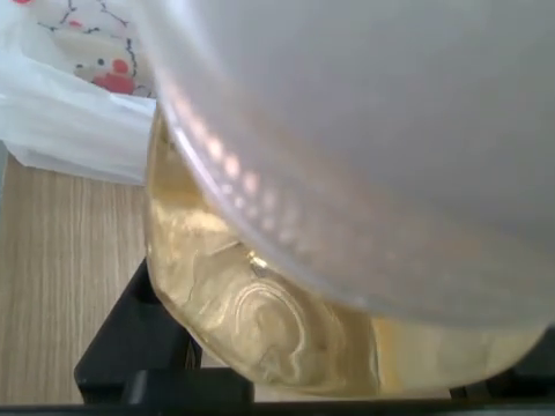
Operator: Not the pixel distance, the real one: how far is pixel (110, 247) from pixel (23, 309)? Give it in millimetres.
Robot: 73
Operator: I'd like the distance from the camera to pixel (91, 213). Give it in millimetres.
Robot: 320
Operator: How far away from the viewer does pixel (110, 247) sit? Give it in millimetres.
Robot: 307
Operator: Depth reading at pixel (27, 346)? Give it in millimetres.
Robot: 245
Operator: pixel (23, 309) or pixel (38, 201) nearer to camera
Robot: pixel (23, 309)
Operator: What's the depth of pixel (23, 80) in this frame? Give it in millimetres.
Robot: 272
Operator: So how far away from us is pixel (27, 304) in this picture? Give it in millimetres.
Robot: 260
